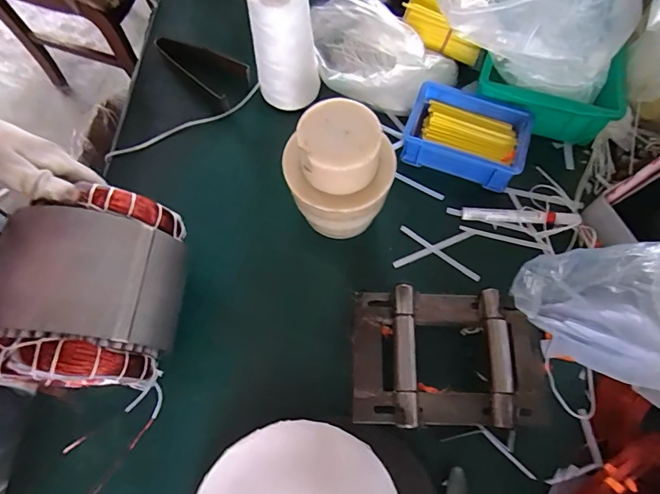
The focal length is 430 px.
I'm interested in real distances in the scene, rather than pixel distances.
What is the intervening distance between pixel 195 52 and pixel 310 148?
1.008 ft

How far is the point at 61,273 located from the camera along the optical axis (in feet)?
1.15

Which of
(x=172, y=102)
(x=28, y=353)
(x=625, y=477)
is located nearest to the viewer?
(x=28, y=353)

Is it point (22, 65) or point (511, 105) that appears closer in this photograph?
point (511, 105)

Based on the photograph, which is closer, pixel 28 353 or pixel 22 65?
pixel 28 353

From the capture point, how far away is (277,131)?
1.841ft

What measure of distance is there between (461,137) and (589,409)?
34.0cm

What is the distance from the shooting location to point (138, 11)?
169.2 centimetres

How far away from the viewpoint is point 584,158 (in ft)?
1.81

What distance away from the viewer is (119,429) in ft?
1.43

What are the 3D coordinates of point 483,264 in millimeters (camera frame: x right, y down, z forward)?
(185, 21, 505)

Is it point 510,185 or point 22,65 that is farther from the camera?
point 22,65

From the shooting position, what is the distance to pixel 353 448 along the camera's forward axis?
0.42 metres

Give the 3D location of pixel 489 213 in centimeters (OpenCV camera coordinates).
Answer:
(19.7, -4.2, 51.6)

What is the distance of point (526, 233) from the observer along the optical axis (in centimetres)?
51.4

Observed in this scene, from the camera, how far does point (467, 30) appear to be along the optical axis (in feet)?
1.47

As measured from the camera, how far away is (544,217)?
0.51 metres

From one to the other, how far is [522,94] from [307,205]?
0.30m

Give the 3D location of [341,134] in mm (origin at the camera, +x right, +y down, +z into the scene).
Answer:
(11, -104, 399)

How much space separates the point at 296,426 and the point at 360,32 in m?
0.51

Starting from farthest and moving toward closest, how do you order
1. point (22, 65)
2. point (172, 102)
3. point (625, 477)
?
1. point (22, 65)
2. point (172, 102)
3. point (625, 477)

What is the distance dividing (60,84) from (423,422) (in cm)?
169.1

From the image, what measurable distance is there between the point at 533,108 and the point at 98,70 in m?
1.55
